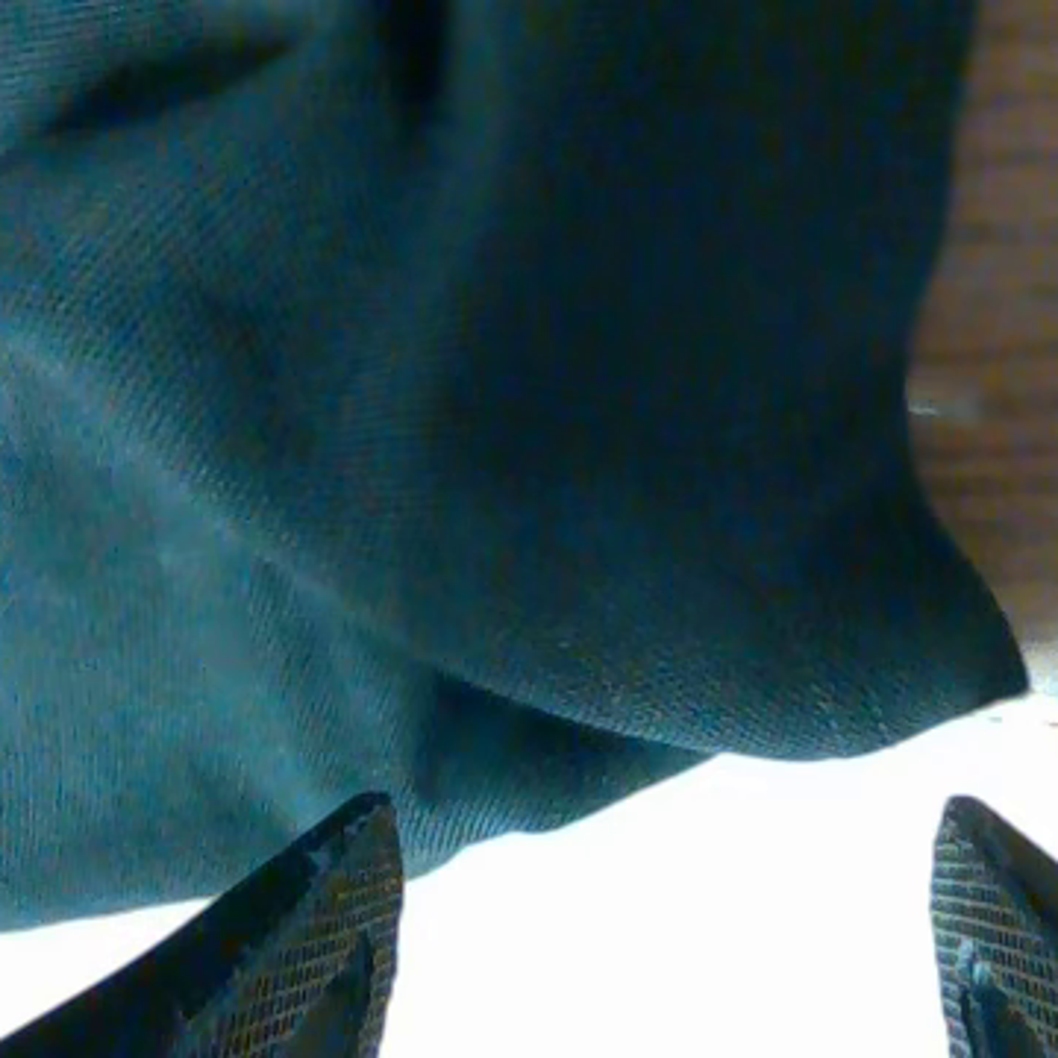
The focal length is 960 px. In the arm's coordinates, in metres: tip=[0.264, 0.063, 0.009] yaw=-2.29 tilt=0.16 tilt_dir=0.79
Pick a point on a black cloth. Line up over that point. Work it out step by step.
Black cloth: at (324, 468)
Spot straight below the gripper: (694, 736)
Gap right in the image ≈ -0.037 m
Gap up in the image ≈ 0.036 m
Image right, in the arm's axes = (cos(yaw), sin(yaw)) = (cos(-2.29), sin(-2.29)) = (-0.659, -0.752)
Image up, in the arm's axes = (-sin(yaw), cos(yaw)) = (0.752, -0.659)
Move = gap right × image right + gap up × image up = -0.037 × (-0.659, -0.752) + 0.036 × (0.752, -0.659) = (0.051, 0.004) m
New position = tip + move = (0.264, 0.063) + (0.051, 0.004) = (0.315, 0.067) m
Length of the move = √(0.051² + 0.004²) = 0.051 m
Lined up to begin with (within 0.02 m)? 0.051 ≥ 0.02, so no
